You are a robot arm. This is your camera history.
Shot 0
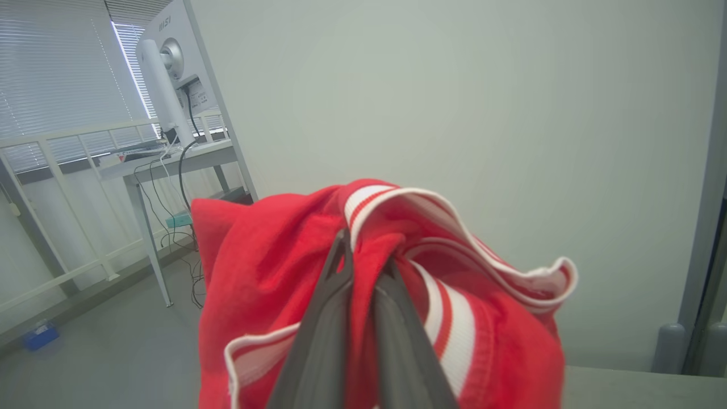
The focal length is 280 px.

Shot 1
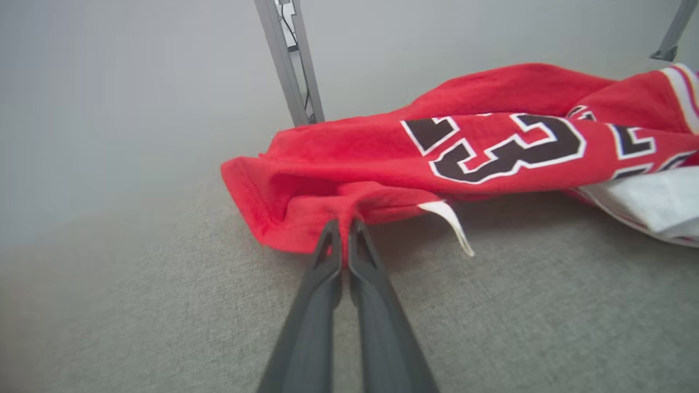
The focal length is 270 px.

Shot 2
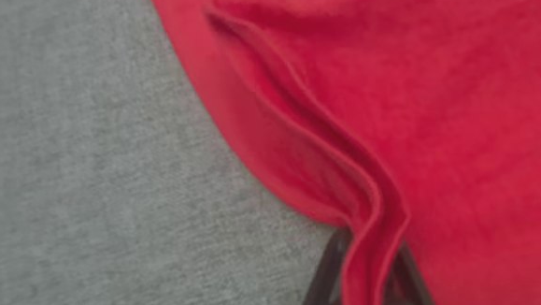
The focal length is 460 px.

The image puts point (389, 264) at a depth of 0.3 feet.
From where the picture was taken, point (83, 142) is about 0.4 feet away.
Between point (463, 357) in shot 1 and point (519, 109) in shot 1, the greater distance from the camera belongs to point (519, 109) in shot 1.
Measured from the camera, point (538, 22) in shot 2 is 0.3 feet away.
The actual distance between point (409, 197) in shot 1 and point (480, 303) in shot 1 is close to 0.2 feet.
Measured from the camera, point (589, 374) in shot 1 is 0.3 feet away.
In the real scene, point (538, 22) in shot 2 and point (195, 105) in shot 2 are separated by 0.3 feet, point to point.
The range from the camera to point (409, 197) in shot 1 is 0.4 feet.
